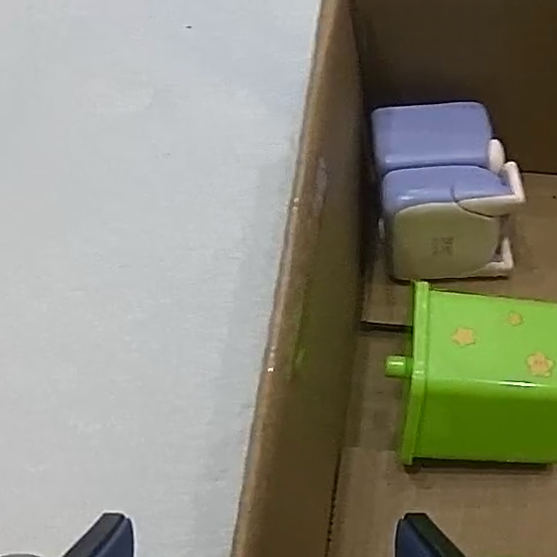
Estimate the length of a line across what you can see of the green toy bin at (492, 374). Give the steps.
True span ≈ 4.4 cm
Edges: (484, 293), (485, 460)
Span in the image = √((485 − 484)² + (460 − 293)²) = 167 px
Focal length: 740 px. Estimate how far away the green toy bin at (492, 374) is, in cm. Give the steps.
Distance = focal length × true span ÷ span in the image = 740 × 4.4 ÷ 167 = 19.5 cm
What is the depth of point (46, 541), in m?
0.232
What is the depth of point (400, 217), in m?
0.205
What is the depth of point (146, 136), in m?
0.295
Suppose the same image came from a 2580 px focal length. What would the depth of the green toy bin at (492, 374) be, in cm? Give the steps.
Distance = focal length × true span ÷ span in the image = 2580 × 4.4 ÷ 167 = 68.0 cm
